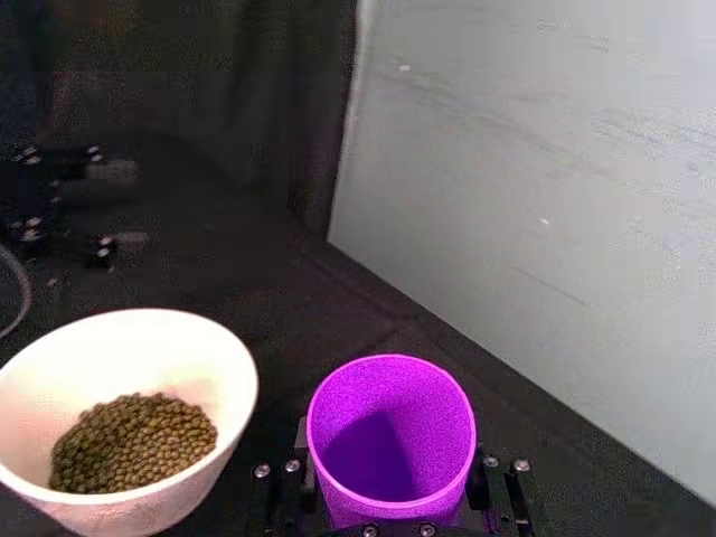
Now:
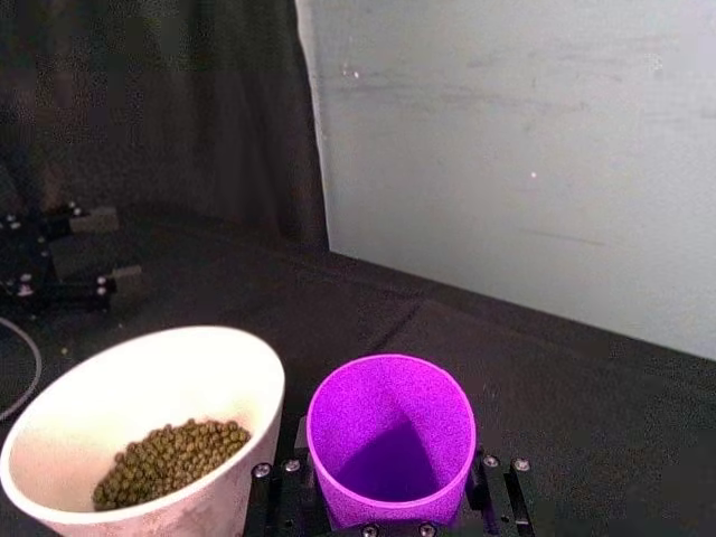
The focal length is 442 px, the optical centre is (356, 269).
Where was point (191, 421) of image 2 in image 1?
[159, 395]
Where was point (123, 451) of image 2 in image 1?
[89, 410]
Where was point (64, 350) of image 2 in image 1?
[51, 282]
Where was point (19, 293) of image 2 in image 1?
[23, 237]
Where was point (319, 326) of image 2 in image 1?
[300, 323]
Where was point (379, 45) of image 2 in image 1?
[436, 45]
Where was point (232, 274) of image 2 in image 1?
[230, 242]
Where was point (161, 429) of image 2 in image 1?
[129, 396]
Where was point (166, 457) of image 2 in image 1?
[128, 426]
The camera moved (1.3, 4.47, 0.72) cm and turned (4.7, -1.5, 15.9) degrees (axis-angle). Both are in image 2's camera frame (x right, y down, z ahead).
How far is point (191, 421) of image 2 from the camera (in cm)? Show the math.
Same point in image 1: (159, 395)
Lens distortion: small
With the camera's turn undone = (159, 395) rotated by (-4.7, 1.5, -15.9) degrees = (214, 483)
Shift in y = 483 − 421 = 62 px
Pixels from centre = 483 − 269 = 214 px
Depth = (focal length × move down − pixels from centre × move ahead) / shift = (442 × 4.47 − 214 × 0.72) / 62 = (1975.74 − 154.08) / 62 = 1821.66 / 62 = 29.4 cm
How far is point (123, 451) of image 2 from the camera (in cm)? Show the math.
Same point in image 1: (89, 410)
Lens distortion: small
With the camera's turn undone = (89, 410) rotated by (-4.7, 1.5, -15.9) degrees = (150, 517)
Shift in y = 517 − 451 = 66 px
Pixels from centre = 517 − 269 = 248 px
Depth = (focal length × move down − pixels from centre × move ahead) / shift = (442 × 4.47 − 248 × 0.72) / 66 = (1975.74 − 178.56) / 66 = 1797.18 / 66 = 27.2 cm
